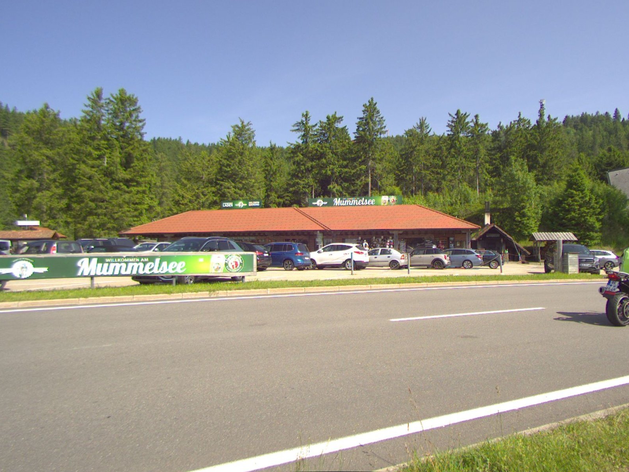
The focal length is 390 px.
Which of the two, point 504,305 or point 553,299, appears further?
point 553,299

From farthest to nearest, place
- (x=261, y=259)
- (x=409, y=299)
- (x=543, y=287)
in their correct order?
1. (x=261, y=259)
2. (x=543, y=287)
3. (x=409, y=299)

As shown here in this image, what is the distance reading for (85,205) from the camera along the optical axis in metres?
46.8

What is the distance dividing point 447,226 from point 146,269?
32672mm

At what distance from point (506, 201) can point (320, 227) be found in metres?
27.4

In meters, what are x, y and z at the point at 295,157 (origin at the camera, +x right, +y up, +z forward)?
(-3.41, 14.02, 72.18)

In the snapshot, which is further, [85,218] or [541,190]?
[85,218]

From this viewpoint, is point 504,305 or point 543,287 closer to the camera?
point 504,305

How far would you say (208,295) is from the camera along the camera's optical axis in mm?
9401

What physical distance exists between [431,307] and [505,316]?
141 cm

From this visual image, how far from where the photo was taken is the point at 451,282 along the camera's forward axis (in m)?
12.2

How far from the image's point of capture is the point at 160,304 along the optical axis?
8.23 m

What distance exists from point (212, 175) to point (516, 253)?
167 ft

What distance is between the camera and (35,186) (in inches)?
2009

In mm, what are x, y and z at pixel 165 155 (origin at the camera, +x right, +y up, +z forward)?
(-28297, 14877, 76400)

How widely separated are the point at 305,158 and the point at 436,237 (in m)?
38.1

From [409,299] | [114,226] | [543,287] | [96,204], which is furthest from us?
[114,226]

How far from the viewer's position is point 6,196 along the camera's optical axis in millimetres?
51815

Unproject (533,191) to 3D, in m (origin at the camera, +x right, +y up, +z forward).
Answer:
(23.97, 4.66, 40.88)

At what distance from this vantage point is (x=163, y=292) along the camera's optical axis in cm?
916

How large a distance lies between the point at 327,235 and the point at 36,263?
35.2 m

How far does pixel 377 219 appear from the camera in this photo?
40.1 meters

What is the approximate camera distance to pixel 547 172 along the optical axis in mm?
71822
